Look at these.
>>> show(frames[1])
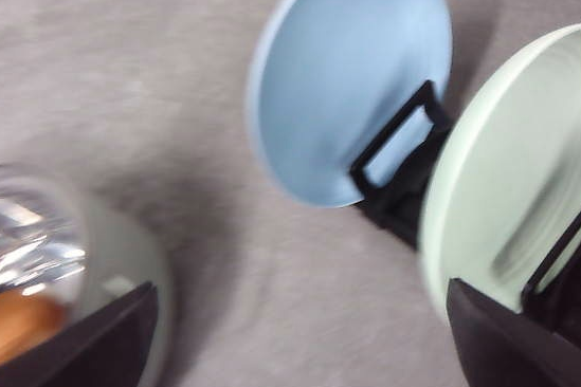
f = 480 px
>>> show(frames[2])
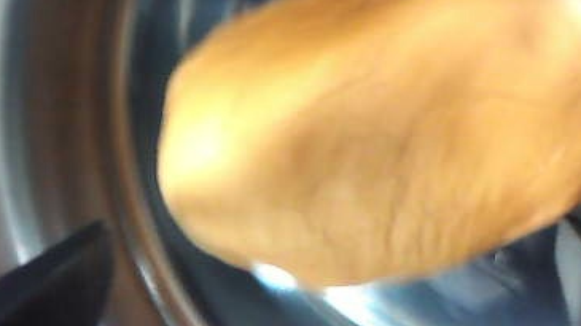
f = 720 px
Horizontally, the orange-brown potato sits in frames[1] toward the left.
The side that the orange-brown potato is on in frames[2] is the right.
